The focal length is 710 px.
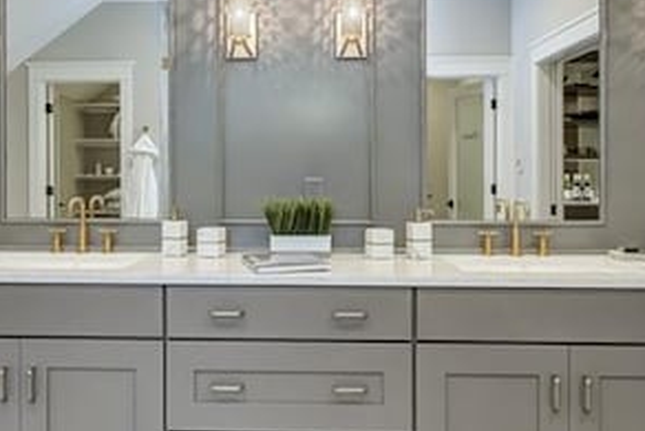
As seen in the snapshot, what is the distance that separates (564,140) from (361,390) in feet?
4.35

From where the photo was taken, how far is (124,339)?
2226 millimetres

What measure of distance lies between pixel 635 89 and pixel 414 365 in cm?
148

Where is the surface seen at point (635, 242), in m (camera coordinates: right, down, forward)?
(1.22, 0.10, 2.89)

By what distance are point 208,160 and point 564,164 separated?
1407 mm

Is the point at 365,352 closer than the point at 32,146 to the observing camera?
Yes

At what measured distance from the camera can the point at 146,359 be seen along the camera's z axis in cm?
223

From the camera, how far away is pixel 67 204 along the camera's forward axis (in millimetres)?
2852

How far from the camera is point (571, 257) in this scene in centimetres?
279

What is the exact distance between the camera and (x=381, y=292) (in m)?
2.24

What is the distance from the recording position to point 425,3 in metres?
2.82

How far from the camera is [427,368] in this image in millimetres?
2236

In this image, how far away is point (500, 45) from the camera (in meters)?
2.81

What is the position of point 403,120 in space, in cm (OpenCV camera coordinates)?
(32, -38, 285)

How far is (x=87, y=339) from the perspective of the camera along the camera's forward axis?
7.30ft

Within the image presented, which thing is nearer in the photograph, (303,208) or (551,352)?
(551,352)

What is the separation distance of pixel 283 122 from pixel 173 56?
519mm

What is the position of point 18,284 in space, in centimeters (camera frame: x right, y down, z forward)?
(-96, 21, 221)

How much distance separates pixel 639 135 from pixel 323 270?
1.45m

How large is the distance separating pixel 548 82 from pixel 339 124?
831mm

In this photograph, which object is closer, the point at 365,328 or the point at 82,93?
the point at 365,328
